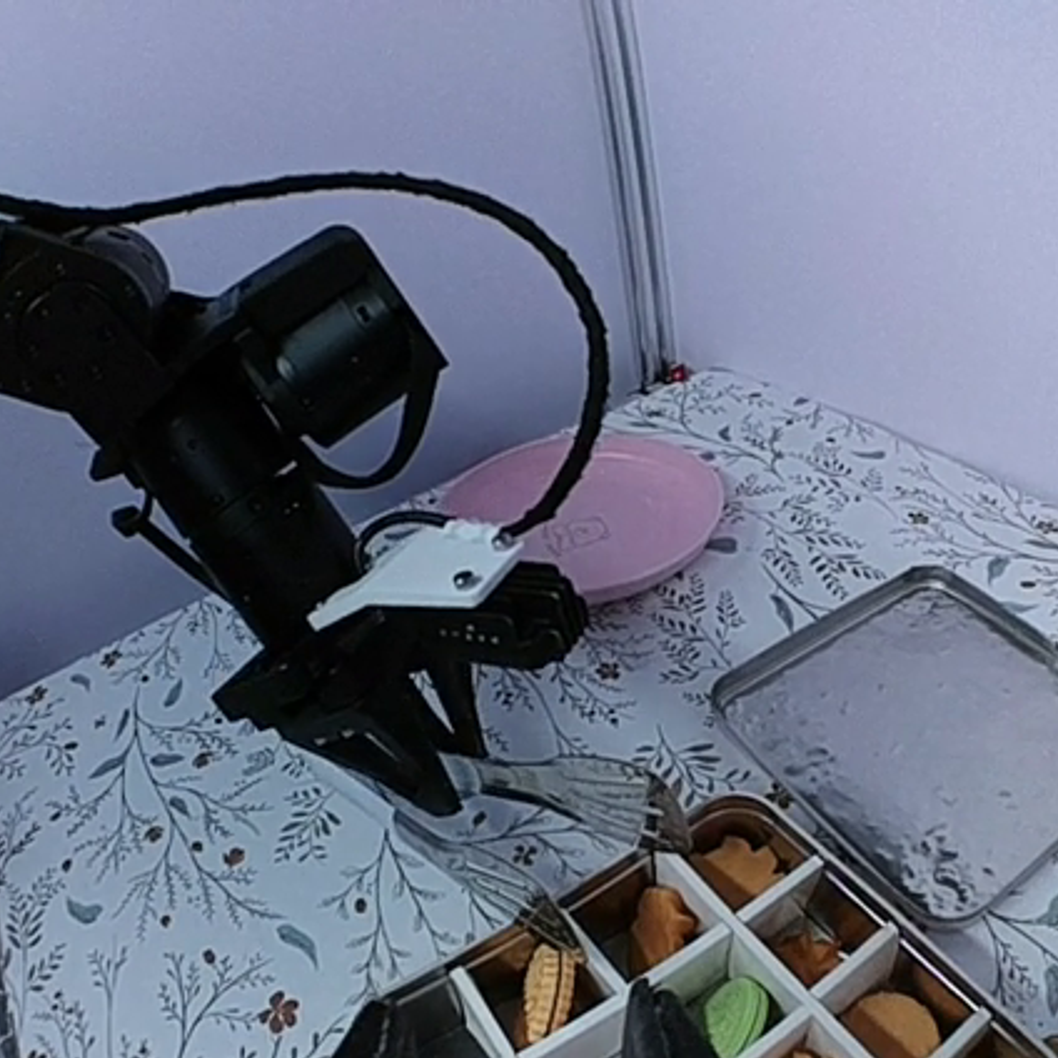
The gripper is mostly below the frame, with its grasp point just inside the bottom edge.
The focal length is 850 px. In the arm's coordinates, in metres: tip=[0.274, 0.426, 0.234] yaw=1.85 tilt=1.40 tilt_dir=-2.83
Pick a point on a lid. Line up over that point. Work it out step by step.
Lid: at (934, 729)
Spot straight below the gripper: below the image
Offset right in the image ~ 0.173 m
Offset up in the image ~ 0.226 m
Image right, in the arm's axes = (cos(yaw), sin(yaw)) = (cos(1.85), sin(1.85)) = (-0.276, 0.961)
Image up, in the arm's axes = (-sin(yaw), cos(yaw)) = (-0.961, -0.276)
Move = offset right * image right + offset up * image up = 0.173 * (-0.276, 0.961) + 0.226 * (-0.961, -0.276) = (-0.265, 0.104) m
Goal = tip + move = (0.274, 0.426) + (-0.265, 0.104) = (0.009, 0.530) m
Length of the move = sqrt((-0.265)**2 + 0.104**2) = 0.285 m
Already lined up (within 0.02 m)? 0.285 >= 0.02, so no
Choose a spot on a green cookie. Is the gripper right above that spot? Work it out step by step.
Green cookie: at (739, 1004)
Spot straight below the gripper: below the image
Offset right in the image ~ 0.045 m
Offset up in the image ~ 0.087 m
Image right, in the arm's axes = (cos(yaw), sin(yaw)) = (cos(1.85), sin(1.85)) = (-0.276, 0.961)
Image up, in the arm's axes = (-sin(yaw), cos(yaw)) = (-0.961, -0.276)
Move = offset right * image right + offset up * image up = 0.045 * (-0.276, 0.961) + 0.087 * (-0.961, -0.276) = (-0.096, 0.019) m
Goal = tip + move = (0.274, 0.426) + (-0.096, 0.019) = (0.178, 0.445) m
Length of the move = sqrt((-0.096)**2 + 0.019**2) = 0.098 m
Lined up (within 0.02 m)? 0.098 >= 0.02, so no
